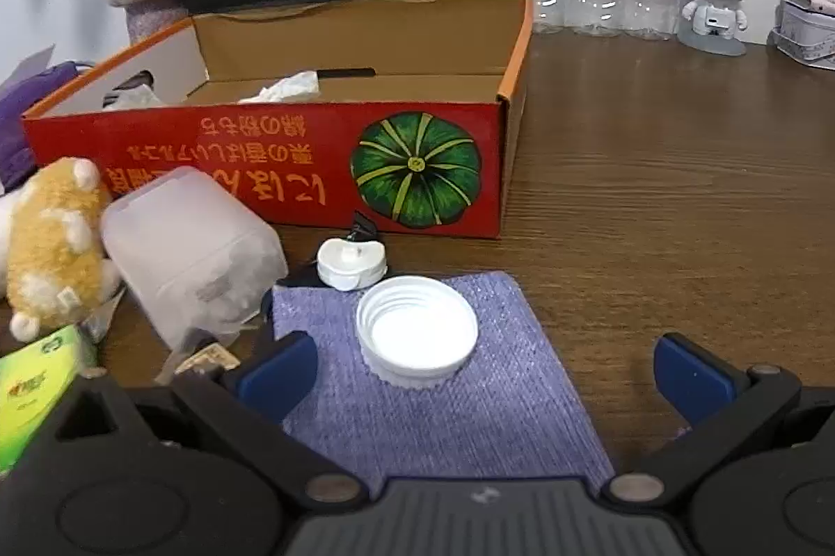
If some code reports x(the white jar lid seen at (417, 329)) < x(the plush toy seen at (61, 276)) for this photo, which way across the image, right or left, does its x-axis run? left
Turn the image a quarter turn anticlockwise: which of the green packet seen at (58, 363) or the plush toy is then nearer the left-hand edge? the plush toy
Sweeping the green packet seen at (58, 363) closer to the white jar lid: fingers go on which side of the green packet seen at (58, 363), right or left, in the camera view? left
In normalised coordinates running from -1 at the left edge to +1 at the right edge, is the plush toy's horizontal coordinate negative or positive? negative
